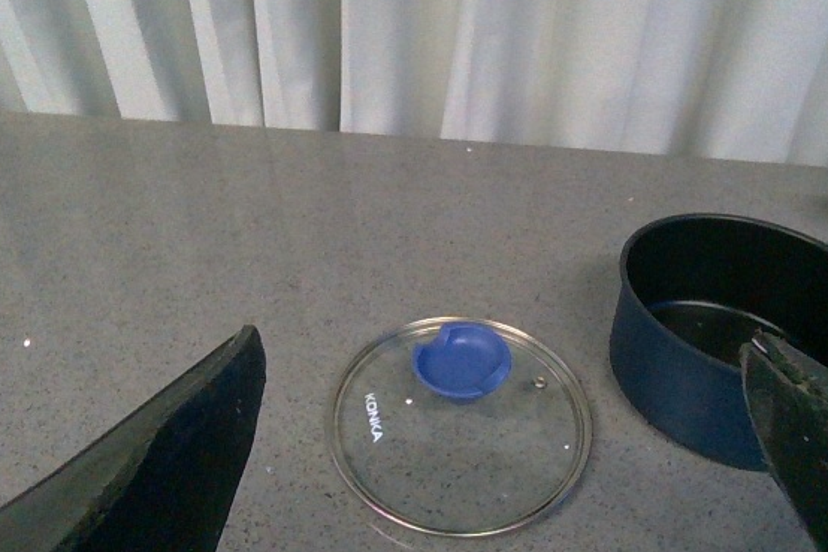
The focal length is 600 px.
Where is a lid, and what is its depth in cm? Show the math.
Pixel: (459, 433)
Edge pixels: (329, 427), (591, 427)
Apparent size = 591 − 329 = 262 px
True size ≈ 16.5 cm
Depth = focal length × true size / apparent size = 600 × 16.5 / 262 = 37.8 cm
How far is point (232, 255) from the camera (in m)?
0.539
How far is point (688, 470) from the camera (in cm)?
35.6
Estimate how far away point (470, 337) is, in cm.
37.4
